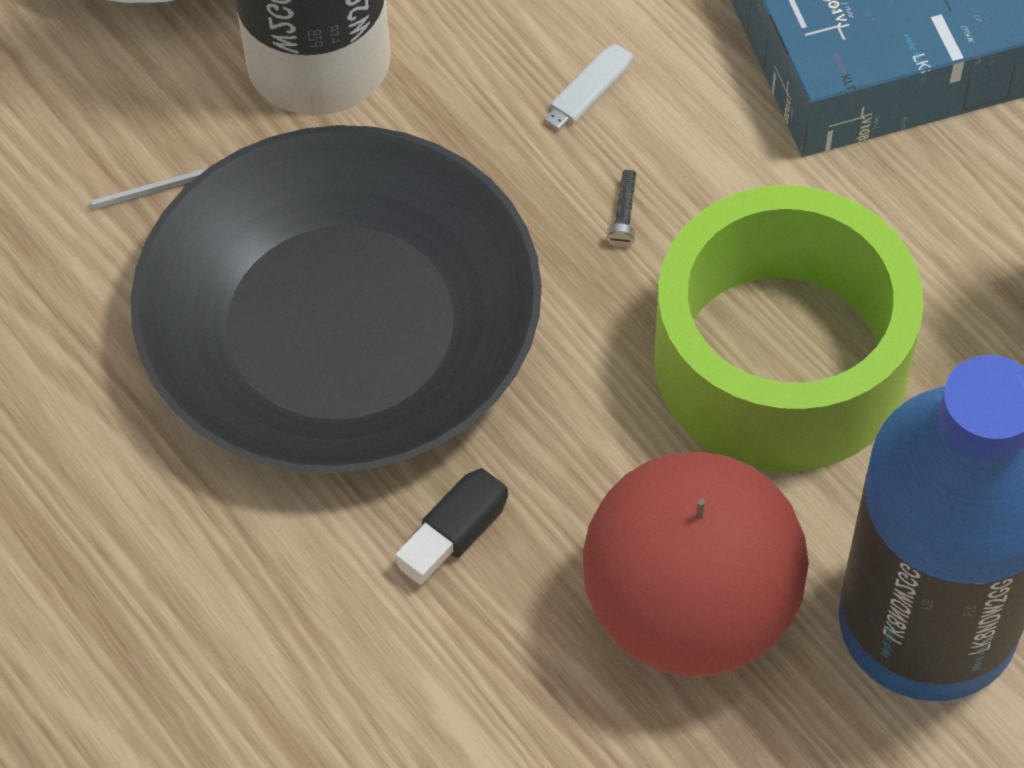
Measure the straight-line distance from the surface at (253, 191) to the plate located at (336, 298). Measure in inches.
2 inches.

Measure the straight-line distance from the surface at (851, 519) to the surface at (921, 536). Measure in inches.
5 inches.

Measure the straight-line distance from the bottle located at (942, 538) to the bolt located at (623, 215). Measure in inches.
10 inches.

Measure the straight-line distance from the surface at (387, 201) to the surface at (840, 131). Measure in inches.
7 inches.

